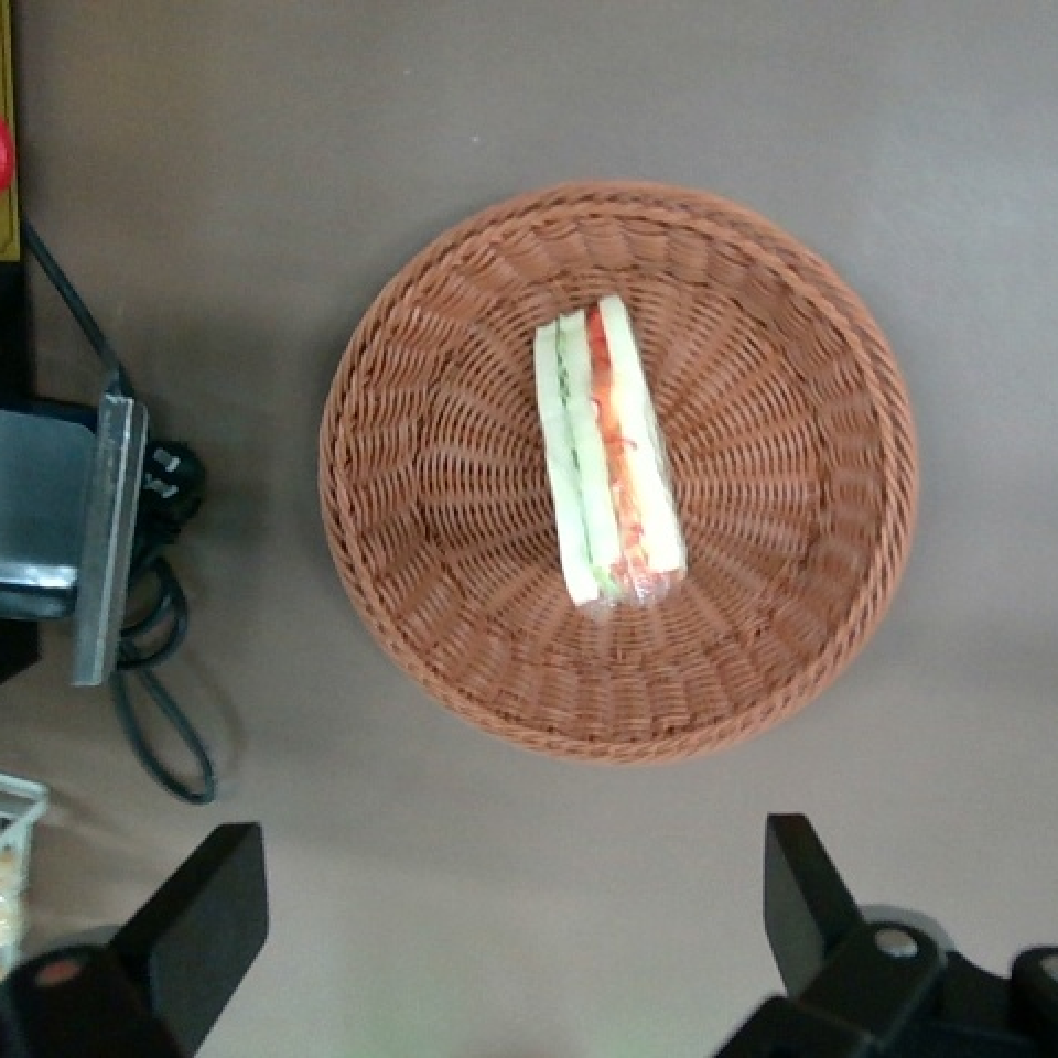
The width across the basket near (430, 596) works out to 0.293 m.
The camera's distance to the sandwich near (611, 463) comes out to 0.369 m.
